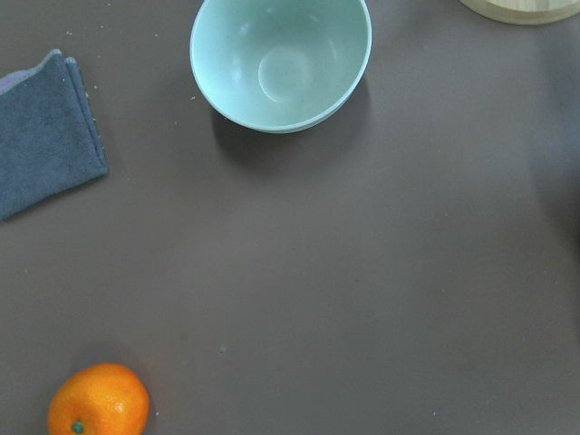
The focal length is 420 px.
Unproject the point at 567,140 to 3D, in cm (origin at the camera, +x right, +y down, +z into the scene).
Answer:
(21.3, -5.9, 32.1)

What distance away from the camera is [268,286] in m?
0.35

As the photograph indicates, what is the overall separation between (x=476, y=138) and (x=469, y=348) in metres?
0.16

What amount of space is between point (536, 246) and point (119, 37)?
401 mm

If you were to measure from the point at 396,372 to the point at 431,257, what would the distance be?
9.4 centimetres

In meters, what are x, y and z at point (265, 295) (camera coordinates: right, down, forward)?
(-0.022, 0.066, 0.347)

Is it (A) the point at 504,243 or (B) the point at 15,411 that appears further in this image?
(B) the point at 15,411

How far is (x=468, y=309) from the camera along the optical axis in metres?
0.32

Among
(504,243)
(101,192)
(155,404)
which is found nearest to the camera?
(504,243)

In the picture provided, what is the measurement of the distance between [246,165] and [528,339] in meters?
0.26

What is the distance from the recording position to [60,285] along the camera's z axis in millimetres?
377

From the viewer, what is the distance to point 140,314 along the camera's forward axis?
1.189ft

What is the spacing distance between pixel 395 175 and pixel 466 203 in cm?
5.9

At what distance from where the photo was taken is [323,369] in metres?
0.33

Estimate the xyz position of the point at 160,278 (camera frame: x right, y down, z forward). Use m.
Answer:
(-0.113, 0.054, 0.363)

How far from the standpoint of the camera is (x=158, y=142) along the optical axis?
37.4cm

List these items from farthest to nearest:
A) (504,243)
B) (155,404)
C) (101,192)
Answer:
(101,192) → (155,404) → (504,243)

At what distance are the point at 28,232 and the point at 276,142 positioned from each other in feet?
0.81

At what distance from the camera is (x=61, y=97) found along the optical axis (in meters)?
0.38

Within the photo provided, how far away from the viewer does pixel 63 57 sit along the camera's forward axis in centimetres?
39.1

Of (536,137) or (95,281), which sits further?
(95,281)

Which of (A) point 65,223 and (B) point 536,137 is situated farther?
(A) point 65,223

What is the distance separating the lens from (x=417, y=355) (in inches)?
12.74
